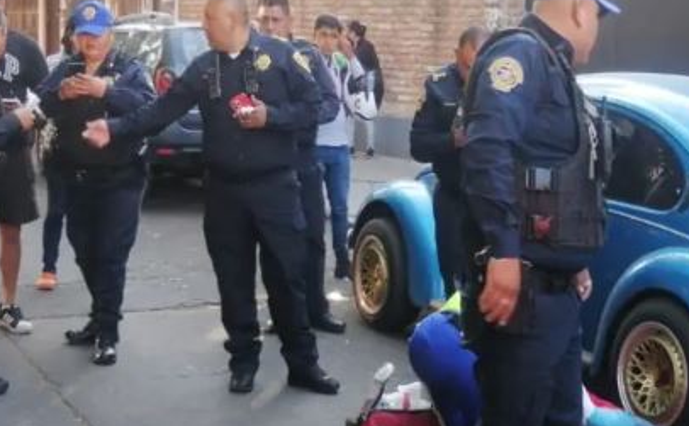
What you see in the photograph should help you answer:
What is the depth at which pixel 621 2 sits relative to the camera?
1307cm

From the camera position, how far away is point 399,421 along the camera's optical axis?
5.12 m

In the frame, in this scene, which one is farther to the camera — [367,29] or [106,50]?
[367,29]

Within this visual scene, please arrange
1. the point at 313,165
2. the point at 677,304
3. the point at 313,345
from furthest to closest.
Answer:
1. the point at 313,165
2. the point at 313,345
3. the point at 677,304

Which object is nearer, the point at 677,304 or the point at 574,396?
the point at 574,396

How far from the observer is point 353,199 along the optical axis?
12969 millimetres

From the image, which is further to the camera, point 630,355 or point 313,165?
point 313,165

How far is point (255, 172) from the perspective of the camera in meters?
6.00

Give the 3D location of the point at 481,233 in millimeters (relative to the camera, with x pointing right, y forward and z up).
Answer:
(380, 3525, -56)

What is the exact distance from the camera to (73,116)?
6823 millimetres

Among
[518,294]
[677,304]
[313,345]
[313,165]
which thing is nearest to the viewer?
[518,294]

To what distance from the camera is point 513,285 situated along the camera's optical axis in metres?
3.39

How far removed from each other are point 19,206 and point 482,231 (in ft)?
12.9

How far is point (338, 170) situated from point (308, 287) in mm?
1166

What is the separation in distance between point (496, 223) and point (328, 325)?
13.5ft

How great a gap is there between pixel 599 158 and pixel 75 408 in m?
3.22

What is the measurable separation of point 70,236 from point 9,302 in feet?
2.51

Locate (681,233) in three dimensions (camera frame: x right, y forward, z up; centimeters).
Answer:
(148, 550, -9)

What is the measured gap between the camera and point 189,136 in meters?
12.4

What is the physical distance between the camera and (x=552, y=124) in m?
3.57

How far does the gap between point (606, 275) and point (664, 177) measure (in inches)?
21.1

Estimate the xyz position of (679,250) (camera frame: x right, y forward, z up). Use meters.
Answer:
(1.45, 5.43, -0.16)

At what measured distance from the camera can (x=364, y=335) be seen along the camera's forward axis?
7.44 meters
